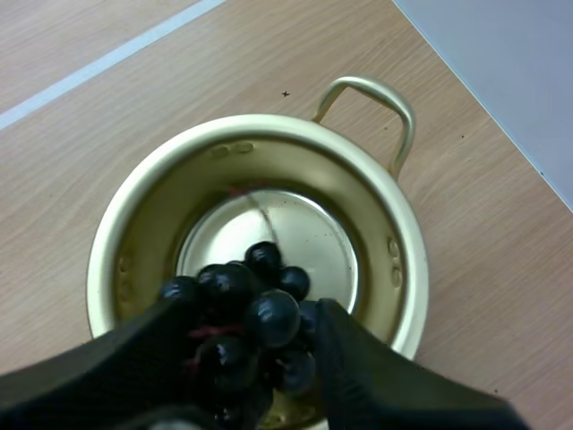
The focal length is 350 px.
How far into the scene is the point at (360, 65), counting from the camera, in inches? approx. 10.5 in
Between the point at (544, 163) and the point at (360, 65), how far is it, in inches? approx. 6.0 in
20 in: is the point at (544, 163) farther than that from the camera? no
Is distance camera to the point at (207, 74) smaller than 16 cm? no
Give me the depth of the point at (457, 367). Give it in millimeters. approx. 222 mm
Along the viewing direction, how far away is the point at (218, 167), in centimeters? approx. 20.7 cm
